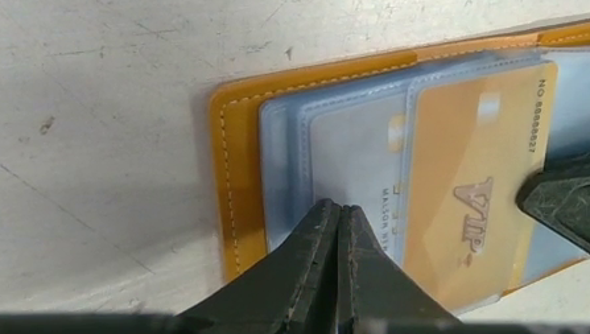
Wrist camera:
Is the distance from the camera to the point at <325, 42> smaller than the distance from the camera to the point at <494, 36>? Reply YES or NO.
YES
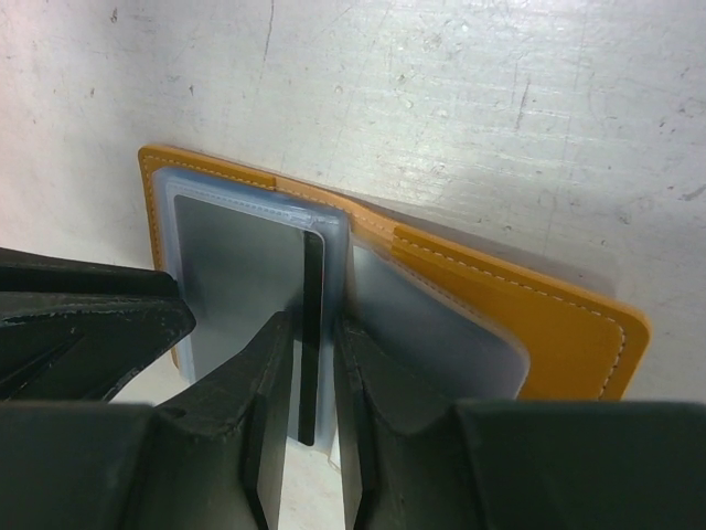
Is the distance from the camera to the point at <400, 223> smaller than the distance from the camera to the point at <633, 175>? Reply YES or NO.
NO
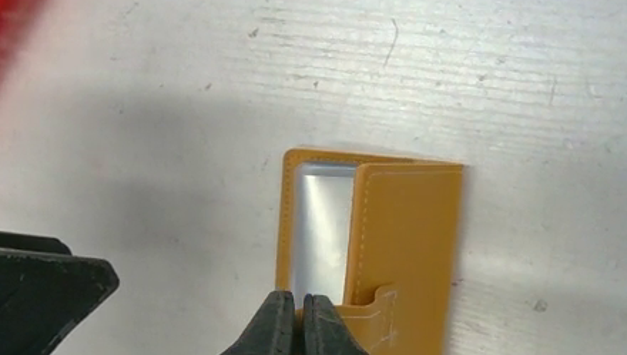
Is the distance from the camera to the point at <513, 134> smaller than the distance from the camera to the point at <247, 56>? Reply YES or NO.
YES
